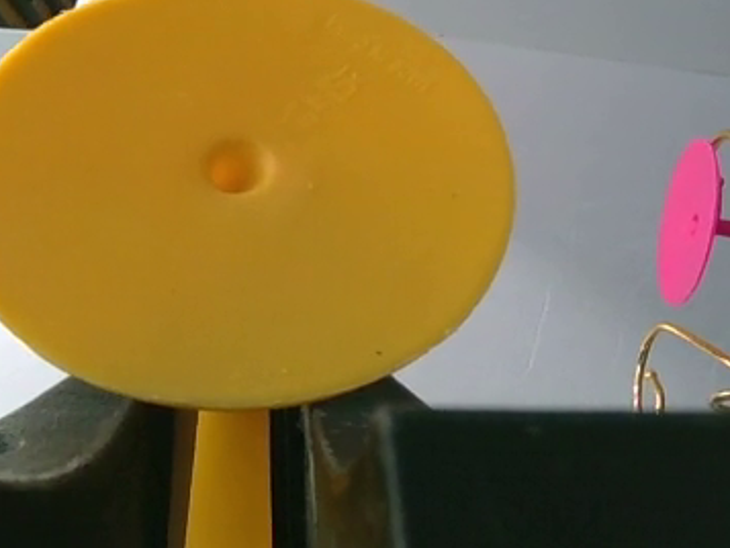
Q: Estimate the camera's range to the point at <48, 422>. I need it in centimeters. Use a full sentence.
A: Looking through the camera, the point at <48, 422> is about 7.9 centimeters away.
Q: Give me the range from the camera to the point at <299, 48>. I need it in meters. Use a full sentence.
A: The point at <299, 48> lies at roughly 0.114 meters from the camera.
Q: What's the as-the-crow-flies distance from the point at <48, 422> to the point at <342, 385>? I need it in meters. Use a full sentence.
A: Measured in 3D, the distance from the point at <48, 422> to the point at <342, 385> is 0.032 meters.
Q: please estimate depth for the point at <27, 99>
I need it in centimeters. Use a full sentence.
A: The camera sees the point at <27, 99> at a depth of 10.0 centimeters.
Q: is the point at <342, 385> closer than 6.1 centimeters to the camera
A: No.
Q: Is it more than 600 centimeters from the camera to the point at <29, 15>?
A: No.
